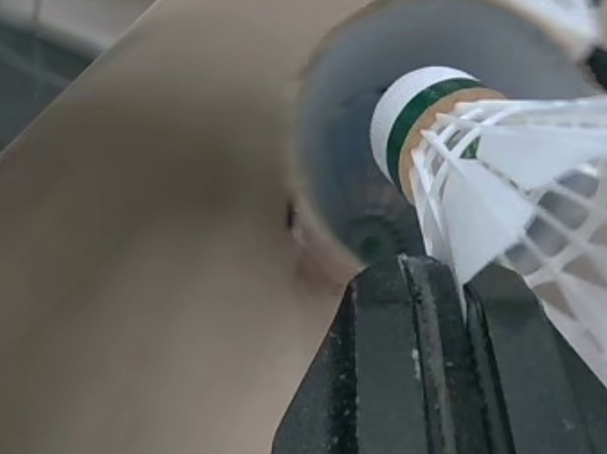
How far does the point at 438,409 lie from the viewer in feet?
0.209

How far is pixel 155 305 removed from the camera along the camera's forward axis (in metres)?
0.249

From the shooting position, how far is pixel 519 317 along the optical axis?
71 millimetres

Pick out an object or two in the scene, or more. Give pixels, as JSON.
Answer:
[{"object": "shuttlecock", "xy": [600, 199]}]

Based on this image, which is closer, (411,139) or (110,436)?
(411,139)

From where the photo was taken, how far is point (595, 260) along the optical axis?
0.347 feet

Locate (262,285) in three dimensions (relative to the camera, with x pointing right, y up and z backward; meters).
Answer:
(-0.015, -0.022, -0.265)

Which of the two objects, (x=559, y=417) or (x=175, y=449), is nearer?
(x=559, y=417)

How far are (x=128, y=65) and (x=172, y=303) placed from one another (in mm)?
125

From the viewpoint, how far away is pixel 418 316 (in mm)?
73

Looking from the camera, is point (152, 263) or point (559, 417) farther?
point (152, 263)

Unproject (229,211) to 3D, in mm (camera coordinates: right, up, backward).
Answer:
(-29, 6, -283)

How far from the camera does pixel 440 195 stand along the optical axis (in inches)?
4.05

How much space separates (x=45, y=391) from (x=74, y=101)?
0.129 metres

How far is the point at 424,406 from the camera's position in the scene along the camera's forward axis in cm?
6.3

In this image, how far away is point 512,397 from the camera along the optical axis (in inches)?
2.44

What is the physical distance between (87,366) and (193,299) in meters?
0.042

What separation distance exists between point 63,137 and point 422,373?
248mm
